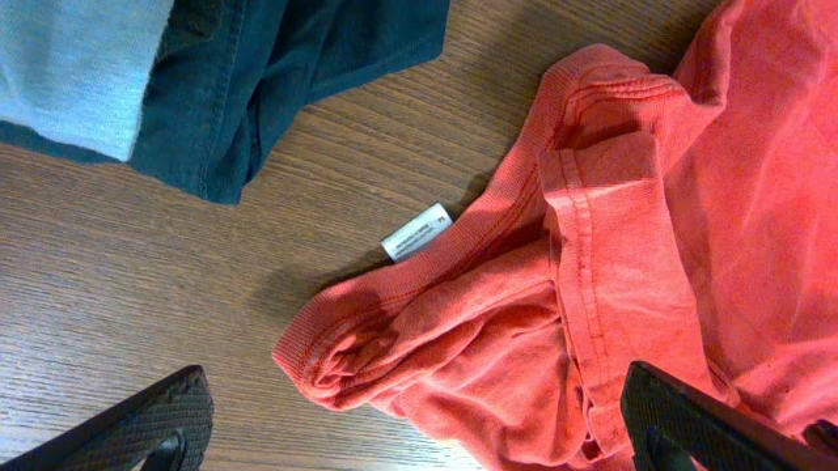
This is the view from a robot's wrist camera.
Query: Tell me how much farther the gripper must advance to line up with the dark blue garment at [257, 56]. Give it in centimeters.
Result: Close to 7.9 cm.
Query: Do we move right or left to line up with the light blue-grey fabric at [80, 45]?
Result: Should be left.
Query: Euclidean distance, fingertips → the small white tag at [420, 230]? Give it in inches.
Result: Around 4.4 in, I'd say.
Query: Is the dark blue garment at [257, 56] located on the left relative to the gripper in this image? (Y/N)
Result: Y
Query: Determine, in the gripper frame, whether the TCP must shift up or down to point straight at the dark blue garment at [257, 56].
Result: The gripper should go up.
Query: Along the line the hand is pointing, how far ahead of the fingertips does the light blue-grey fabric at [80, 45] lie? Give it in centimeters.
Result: 3.7 cm or so.
